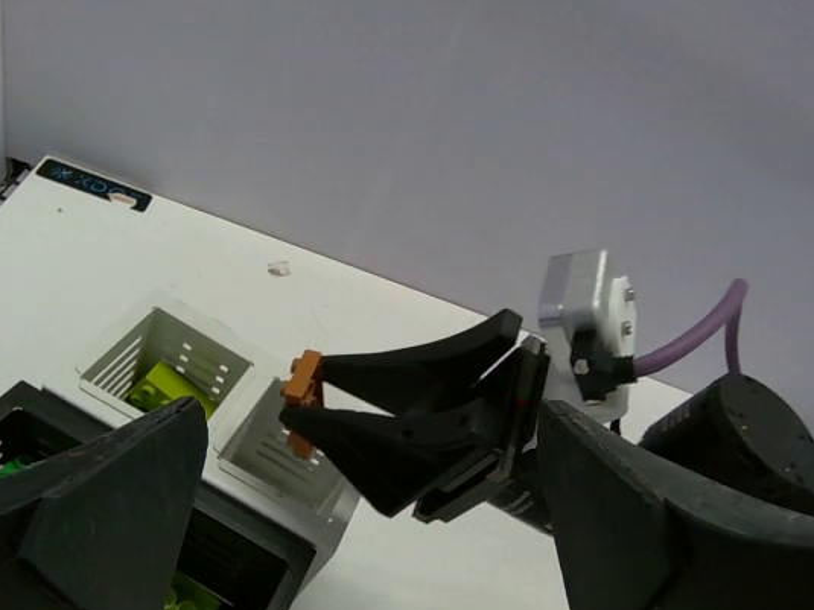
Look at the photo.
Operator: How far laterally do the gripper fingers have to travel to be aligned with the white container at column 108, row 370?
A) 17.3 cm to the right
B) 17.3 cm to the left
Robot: B
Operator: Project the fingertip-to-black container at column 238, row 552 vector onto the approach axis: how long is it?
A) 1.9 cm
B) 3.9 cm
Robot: B
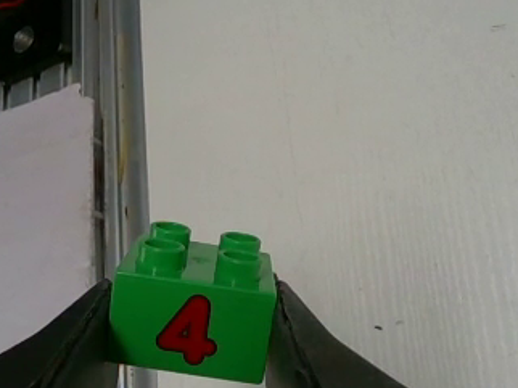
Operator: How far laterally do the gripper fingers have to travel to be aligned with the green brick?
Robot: 0.4 cm to the left
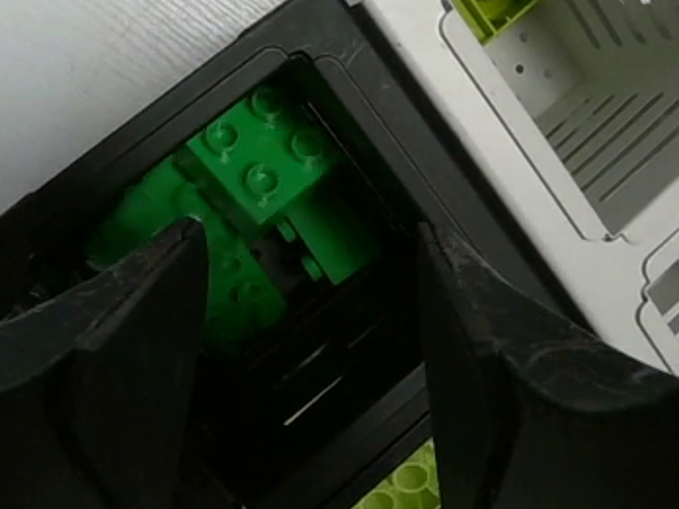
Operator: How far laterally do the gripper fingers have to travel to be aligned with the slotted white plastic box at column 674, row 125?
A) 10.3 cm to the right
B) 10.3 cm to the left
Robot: A
